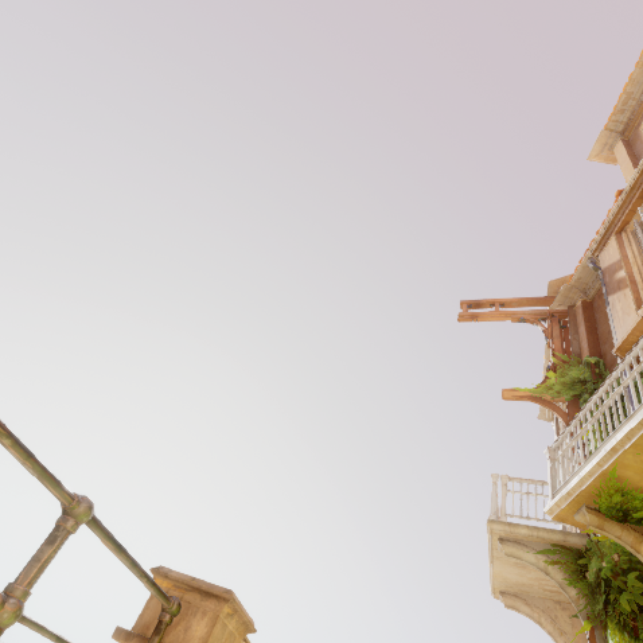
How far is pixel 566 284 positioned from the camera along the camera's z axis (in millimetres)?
12931

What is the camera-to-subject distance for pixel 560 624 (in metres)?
8.80

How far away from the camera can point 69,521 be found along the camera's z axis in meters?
1.45

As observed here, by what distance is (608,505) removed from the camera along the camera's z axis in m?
5.49

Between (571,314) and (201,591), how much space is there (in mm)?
13289

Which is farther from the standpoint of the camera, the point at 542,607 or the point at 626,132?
the point at 626,132

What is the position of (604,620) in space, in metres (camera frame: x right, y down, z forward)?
(4.63, 4.94, 6.67)

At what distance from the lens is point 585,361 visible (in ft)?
35.1

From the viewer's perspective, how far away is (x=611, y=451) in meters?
5.16

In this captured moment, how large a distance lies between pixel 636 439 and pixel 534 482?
452cm

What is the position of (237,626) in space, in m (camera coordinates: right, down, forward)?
(-0.52, 1.89, 2.46)

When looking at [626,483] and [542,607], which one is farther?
[542,607]

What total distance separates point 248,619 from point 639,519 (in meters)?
5.53

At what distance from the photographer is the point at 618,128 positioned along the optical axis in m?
13.6

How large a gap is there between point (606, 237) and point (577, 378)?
366 centimetres

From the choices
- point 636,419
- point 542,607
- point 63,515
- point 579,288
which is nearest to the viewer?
point 63,515

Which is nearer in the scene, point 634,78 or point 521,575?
point 521,575

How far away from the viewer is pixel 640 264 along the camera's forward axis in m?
9.51

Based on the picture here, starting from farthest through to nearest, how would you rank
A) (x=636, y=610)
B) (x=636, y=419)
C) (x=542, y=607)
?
(x=542, y=607) > (x=636, y=610) > (x=636, y=419)

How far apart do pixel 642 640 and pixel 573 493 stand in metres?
2.41

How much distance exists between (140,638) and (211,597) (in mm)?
403

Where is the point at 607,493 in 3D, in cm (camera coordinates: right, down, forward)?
(371, 227, 547)

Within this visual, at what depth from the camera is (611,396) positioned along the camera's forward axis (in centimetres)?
569
